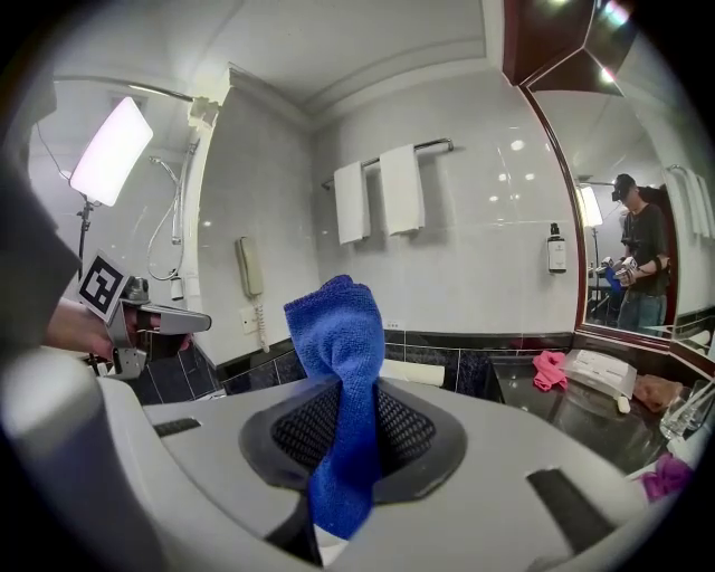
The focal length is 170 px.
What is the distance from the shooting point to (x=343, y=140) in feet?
2.389

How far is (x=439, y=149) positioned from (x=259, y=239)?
0.820m

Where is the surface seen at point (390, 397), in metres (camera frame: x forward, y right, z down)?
(0.080, 0.017, 0.057)

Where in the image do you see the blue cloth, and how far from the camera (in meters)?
(336,336), 0.101 meters

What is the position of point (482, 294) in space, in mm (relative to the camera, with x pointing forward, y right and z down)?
(535, 448, 16)

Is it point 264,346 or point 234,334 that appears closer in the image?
point 234,334

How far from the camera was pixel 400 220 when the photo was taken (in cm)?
55.9

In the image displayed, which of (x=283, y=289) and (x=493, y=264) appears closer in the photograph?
(x=493, y=264)

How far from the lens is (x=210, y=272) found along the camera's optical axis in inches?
17.64

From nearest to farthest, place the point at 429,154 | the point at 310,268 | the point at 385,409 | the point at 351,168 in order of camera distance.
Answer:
1. the point at 385,409
2. the point at 429,154
3. the point at 351,168
4. the point at 310,268

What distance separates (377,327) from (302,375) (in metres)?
0.833

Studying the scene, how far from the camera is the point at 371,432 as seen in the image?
0.089 meters

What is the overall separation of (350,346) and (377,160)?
0.772 meters

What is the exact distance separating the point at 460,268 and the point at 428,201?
0.288m

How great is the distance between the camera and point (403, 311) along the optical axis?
69.3cm

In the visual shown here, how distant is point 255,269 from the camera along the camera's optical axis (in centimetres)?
53.8

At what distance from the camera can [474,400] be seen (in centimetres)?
6.4

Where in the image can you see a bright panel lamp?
(113, 151)

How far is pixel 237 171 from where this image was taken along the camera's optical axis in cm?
49.5
